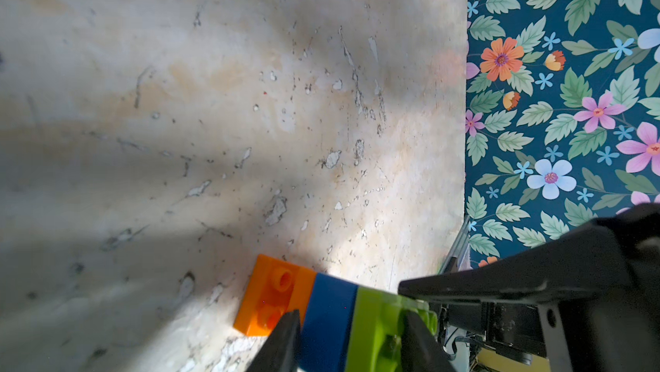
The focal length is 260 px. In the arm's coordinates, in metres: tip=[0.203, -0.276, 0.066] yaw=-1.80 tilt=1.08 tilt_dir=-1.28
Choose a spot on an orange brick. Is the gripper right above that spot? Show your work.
Orange brick: pixel (272, 297)
Going straight down, the gripper lands at: (352, 324)
Gap right in the picture ~ -0.003 m
Gap up in the picture ~ 0.001 m
Picture right, in the arm's axes = (cos(yaw), sin(yaw)) = (cos(-1.80), sin(-1.80)) = (-0.227, -0.974)
Picture up, in the arm's axes = (-sin(yaw), cos(yaw)) = (0.974, -0.227)
Move = gap right * picture right + gap up * picture up = -0.003 * (-0.227, -0.974) + 0.001 * (0.974, -0.227) = (0.002, 0.003) m
Goal = tip + move = (0.203, -0.276) + (0.002, 0.003) = (0.205, -0.273) m
Distance to move = sqrt(0.002**2 + 0.003**2) = 0.004 m
Lined up (within 0.02 m)? 0.004 < 0.02, so yes
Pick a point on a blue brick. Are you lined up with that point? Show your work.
Blue brick: pixel (327, 330)
Going straight down, the gripper lands at: (352, 324)
Gap right in the picture ~ -0.008 m
Gap up in the picture ~ 0.001 m
Picture right, in the arm's axes = (cos(yaw), sin(yaw)) = (cos(-1.80), sin(-1.80)) = (-0.227, -0.974)
Picture up, in the arm's axes = (-sin(yaw), cos(yaw)) = (0.974, -0.227)
Move = gap right * picture right + gap up * picture up = -0.008 * (-0.227, -0.974) + 0.001 * (0.974, -0.227) = (0.003, 0.008) m
Goal = tip + move = (0.203, -0.276) + (0.003, 0.008) = (0.206, -0.268) m
Distance to move = sqrt(0.003**2 + 0.008**2) = 0.009 m
Lined up (within 0.02 m)? 0.009 < 0.02, so yes
